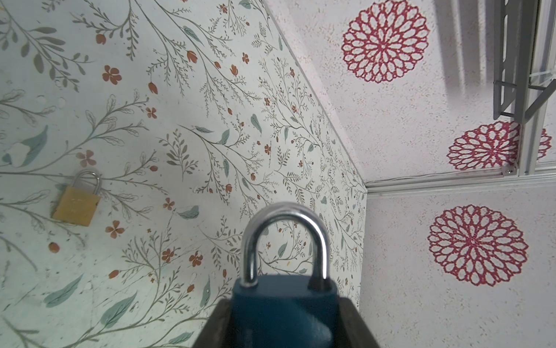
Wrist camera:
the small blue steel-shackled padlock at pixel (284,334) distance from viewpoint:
8.3 cm
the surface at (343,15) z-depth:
49.7 cm
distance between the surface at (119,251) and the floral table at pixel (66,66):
15.6 cm
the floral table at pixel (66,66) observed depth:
21.3 cm
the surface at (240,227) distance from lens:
35.2 cm
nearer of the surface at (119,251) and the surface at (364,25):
the surface at (119,251)
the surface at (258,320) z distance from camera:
8.7 cm
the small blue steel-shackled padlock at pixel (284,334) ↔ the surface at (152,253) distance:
21.4 cm
